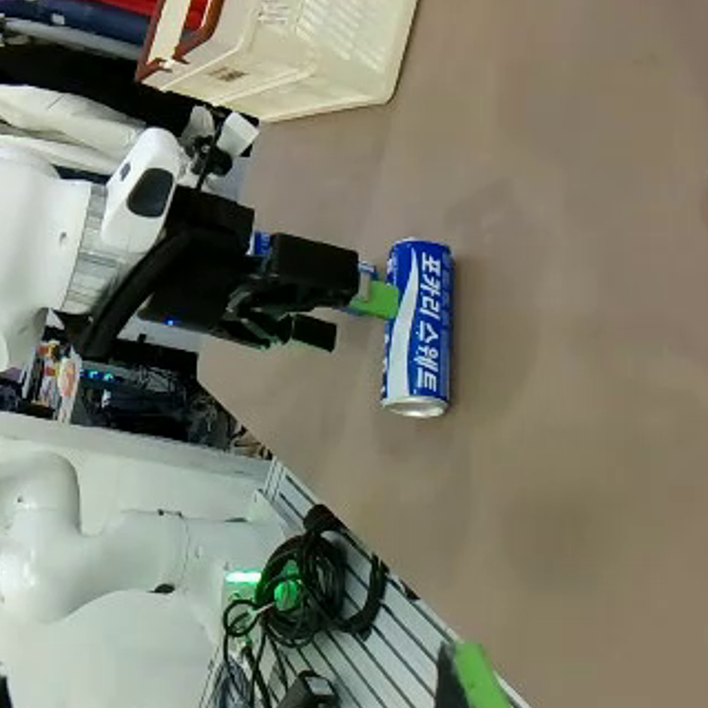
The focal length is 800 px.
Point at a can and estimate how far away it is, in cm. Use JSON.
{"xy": [423, 264], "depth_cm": 59.5}
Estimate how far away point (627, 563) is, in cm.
40.9
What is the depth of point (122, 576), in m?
1.032
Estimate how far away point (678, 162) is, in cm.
40.8
